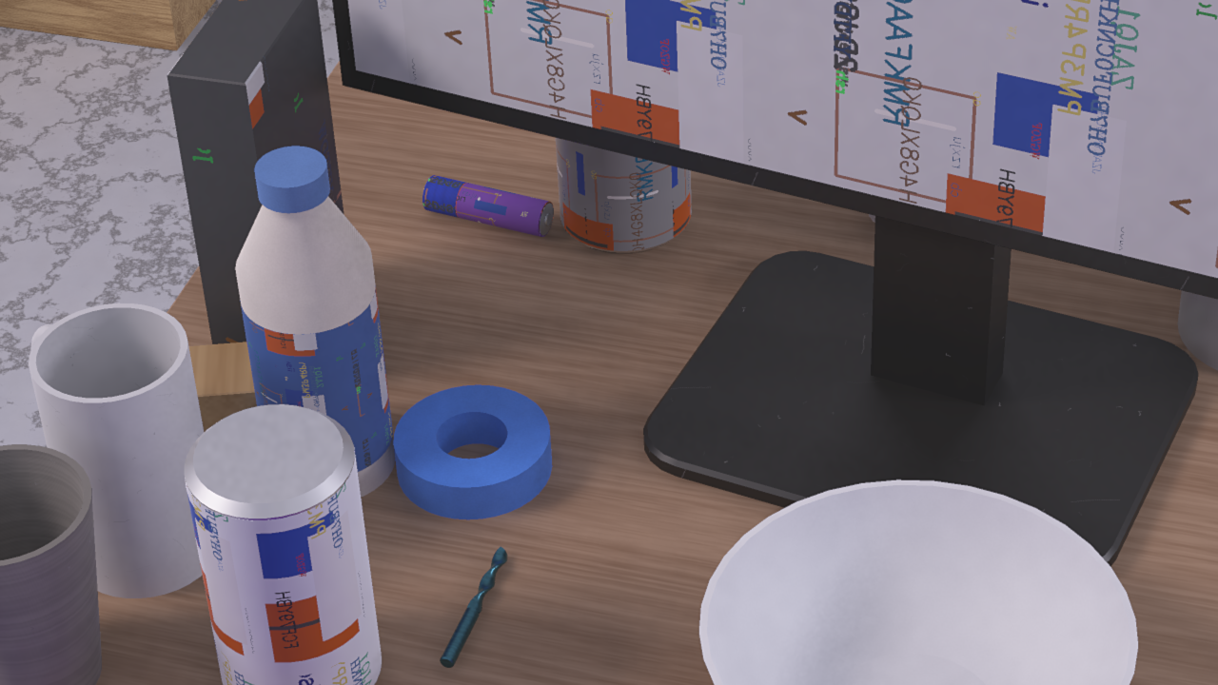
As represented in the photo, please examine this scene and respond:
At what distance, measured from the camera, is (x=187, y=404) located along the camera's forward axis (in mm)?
1112

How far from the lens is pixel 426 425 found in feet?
3.945

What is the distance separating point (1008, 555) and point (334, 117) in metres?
0.499

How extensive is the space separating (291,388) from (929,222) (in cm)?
28.3

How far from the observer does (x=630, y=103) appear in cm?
118.6

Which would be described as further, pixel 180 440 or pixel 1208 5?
pixel 180 440

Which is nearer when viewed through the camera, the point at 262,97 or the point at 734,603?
the point at 734,603

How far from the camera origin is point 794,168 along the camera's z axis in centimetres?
116.6

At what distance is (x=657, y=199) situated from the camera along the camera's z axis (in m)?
1.307

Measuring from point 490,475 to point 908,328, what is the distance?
19.9 cm

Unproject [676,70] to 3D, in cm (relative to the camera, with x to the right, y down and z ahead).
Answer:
(2.9, -11.8, 116.3)

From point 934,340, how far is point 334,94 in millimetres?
407

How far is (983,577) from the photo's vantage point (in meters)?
1.106

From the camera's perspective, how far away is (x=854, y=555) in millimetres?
1112

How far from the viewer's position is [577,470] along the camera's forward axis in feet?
3.949

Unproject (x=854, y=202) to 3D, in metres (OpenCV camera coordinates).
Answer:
(0.107, -0.061, 1.163)

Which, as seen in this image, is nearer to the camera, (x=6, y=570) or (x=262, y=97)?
(x=6, y=570)
